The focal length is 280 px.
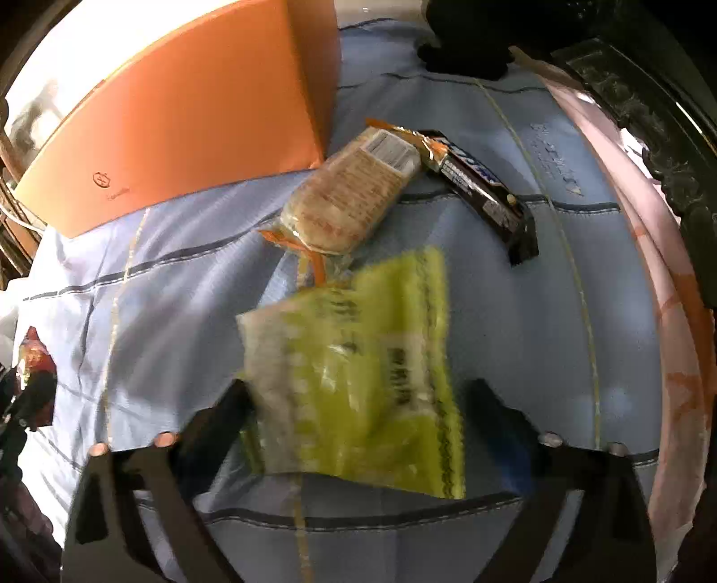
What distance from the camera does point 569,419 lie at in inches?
3.75

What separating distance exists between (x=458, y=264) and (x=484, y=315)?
0.091 feet

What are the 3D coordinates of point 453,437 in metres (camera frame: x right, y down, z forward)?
(0.030, 0.043, 0.080)

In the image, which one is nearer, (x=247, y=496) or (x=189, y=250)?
(x=247, y=496)

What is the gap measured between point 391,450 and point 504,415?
1.58 inches

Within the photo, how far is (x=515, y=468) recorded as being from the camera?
0.06m

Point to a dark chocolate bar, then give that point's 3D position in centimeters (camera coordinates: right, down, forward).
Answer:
[484, 184], at (6.5, -6.4, 12.5)

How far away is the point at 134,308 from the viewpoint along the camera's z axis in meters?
0.14

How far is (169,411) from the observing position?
0.11m

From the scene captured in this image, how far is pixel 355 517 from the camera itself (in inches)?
3.62

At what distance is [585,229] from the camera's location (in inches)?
4.95

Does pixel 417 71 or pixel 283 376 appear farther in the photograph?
pixel 417 71

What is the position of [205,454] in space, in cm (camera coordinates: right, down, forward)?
(-4.9, 4.7, 6.8)

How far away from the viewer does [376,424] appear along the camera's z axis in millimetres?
84

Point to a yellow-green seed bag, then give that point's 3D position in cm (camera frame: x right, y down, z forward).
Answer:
[358,381], at (-0.1, 2.4, 8.6)

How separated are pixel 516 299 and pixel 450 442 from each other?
0.08 m

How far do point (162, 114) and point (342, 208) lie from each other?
122mm

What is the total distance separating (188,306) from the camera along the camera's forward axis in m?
0.13

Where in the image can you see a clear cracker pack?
(353, 197)

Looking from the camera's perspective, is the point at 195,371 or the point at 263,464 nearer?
the point at 263,464
